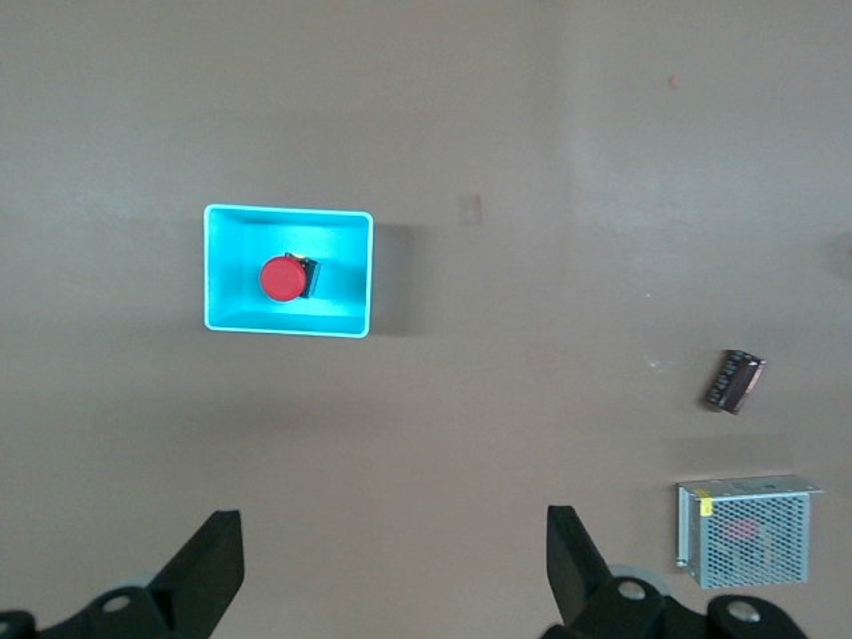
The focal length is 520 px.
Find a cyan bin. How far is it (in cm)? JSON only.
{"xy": [218, 265], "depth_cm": 46.0}
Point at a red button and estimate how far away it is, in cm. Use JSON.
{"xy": [282, 280], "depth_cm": 43.4}
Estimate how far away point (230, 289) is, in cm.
48.3
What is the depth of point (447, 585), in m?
0.56
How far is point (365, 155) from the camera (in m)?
0.50
